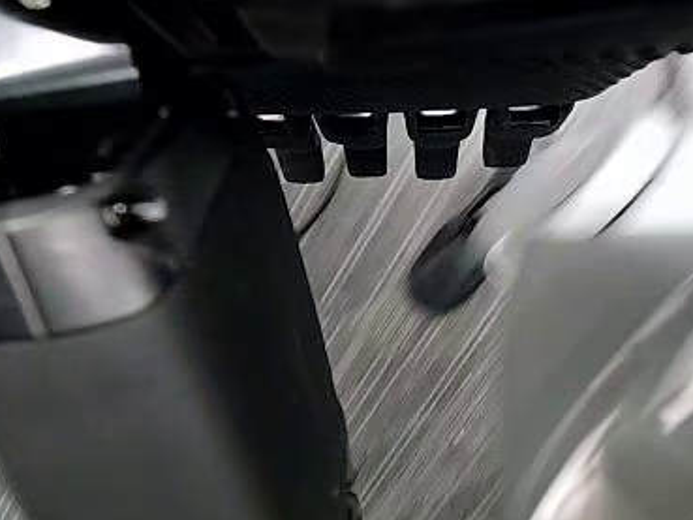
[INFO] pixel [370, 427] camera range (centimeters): 65.0
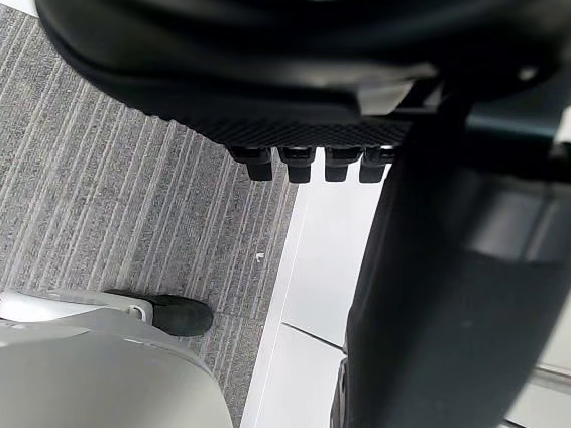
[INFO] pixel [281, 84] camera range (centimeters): 4.8
